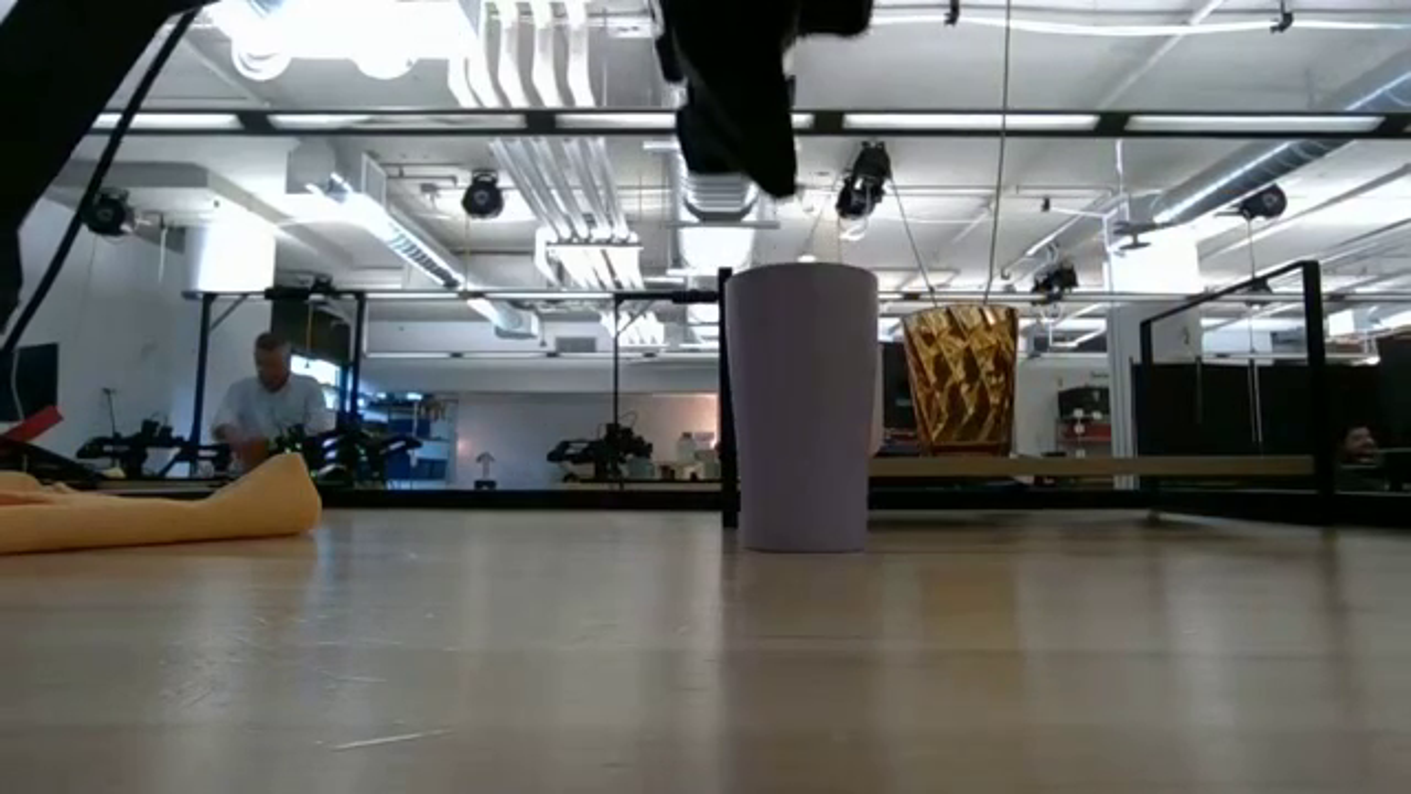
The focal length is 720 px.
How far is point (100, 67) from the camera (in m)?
0.389
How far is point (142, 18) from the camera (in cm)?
39.5
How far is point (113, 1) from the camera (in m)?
0.378
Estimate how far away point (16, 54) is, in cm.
36.5
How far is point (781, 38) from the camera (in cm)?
32.7
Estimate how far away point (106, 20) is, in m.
0.380
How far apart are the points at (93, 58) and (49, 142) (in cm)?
5.1
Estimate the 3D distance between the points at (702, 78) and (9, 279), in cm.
39.0
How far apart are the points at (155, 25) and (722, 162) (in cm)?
32.7
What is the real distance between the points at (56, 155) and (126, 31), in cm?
7.8
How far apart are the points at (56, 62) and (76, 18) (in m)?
0.025
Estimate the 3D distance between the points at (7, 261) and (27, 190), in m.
0.042
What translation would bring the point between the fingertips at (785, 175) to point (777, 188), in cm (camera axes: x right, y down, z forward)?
-0.3, 0.4, 0.6
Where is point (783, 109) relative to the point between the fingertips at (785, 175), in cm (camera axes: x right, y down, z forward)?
-0.2, -2.6, -1.0
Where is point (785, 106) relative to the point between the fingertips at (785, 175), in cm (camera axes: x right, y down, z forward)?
-0.1, -2.7, -1.0
